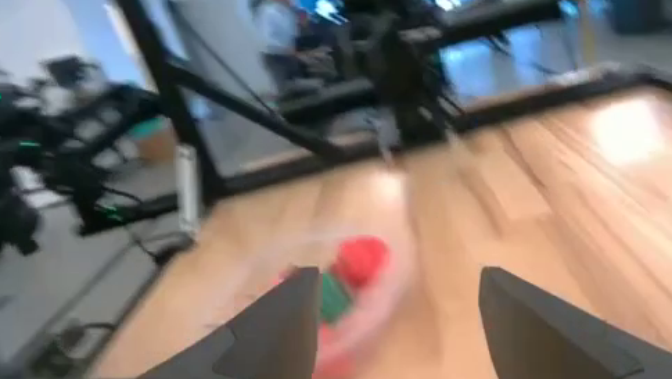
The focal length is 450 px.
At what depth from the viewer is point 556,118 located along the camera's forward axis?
652 mm

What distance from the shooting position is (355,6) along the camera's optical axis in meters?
0.55

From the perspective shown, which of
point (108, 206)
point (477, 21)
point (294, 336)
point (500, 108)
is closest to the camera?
point (294, 336)

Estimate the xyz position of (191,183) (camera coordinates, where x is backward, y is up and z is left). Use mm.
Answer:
(-742, 9, 231)

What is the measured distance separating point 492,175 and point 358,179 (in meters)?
0.21

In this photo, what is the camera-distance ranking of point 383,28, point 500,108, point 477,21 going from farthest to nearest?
point 477,21 > point 500,108 > point 383,28

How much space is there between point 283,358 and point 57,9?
5862 mm

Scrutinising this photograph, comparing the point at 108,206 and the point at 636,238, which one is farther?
the point at 108,206

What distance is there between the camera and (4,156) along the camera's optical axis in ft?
2.30

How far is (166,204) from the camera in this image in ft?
2.70

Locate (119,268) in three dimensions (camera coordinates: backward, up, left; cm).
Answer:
(-65.3, -11.3, 30.6)

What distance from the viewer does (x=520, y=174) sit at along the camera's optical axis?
52.4 cm

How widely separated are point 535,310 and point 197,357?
0.06 metres

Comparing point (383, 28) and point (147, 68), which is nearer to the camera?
point (383, 28)

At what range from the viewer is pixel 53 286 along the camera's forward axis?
26.17 inches

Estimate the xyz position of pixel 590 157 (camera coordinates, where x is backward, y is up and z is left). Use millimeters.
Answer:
(-506, 37, -298)

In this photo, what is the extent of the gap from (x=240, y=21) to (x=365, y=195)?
465.8 cm

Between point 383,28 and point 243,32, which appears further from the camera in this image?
point 243,32

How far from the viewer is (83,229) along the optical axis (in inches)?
33.77

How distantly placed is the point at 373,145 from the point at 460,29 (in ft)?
1.34

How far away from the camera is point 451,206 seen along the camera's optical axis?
50.5cm

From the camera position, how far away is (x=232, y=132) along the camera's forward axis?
850 mm

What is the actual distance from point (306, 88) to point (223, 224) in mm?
529
